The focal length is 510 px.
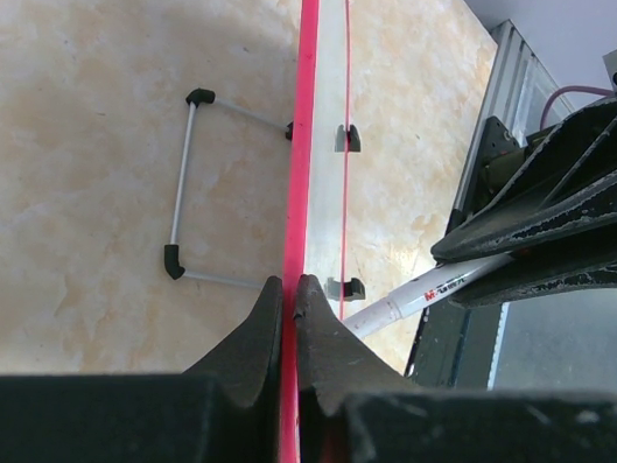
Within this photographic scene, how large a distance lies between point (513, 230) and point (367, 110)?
41.5cm

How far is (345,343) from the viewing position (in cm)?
9.5

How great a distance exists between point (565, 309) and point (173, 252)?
0.588 metres

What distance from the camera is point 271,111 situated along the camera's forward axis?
1.511 feet

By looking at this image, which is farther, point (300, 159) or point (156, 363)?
point (156, 363)

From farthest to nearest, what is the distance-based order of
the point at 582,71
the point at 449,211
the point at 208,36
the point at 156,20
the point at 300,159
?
the point at 582,71 > the point at 449,211 > the point at 208,36 > the point at 156,20 > the point at 300,159

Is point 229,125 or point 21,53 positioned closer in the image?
point 21,53

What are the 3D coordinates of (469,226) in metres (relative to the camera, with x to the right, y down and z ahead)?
(0.054, -0.002, 0.172)

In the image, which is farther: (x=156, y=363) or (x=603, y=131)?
(x=156, y=363)

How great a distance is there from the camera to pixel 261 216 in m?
0.430

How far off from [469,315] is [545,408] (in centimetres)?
57.4

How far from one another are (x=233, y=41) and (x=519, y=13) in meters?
0.555

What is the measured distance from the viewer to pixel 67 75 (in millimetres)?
348

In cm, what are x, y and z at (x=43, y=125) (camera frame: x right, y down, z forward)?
(-17.9, -7.2, 33.2)

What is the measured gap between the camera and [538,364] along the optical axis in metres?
0.648

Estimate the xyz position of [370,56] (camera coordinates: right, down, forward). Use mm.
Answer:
(69, -198, 569)

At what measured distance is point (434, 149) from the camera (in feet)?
2.008

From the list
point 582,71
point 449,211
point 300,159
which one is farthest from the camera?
point 582,71

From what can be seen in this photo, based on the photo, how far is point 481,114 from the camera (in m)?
0.695

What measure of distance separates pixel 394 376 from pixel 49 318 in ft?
0.963

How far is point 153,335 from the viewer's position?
0.351 metres

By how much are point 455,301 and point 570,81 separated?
2.764 feet

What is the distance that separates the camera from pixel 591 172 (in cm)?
16.3
